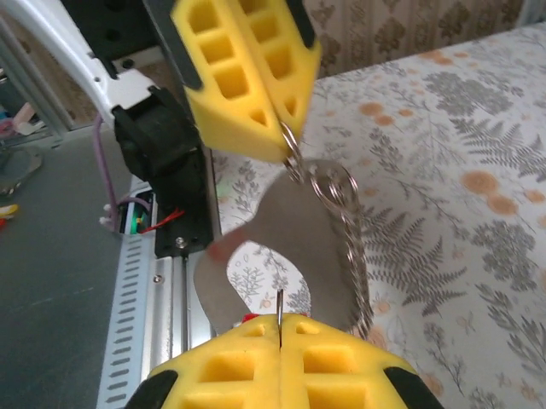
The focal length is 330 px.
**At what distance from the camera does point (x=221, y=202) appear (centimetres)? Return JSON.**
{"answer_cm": 45.4}

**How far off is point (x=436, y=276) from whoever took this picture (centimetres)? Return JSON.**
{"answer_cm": 32.8}

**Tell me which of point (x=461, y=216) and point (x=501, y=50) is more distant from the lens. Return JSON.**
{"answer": "point (x=501, y=50)"}

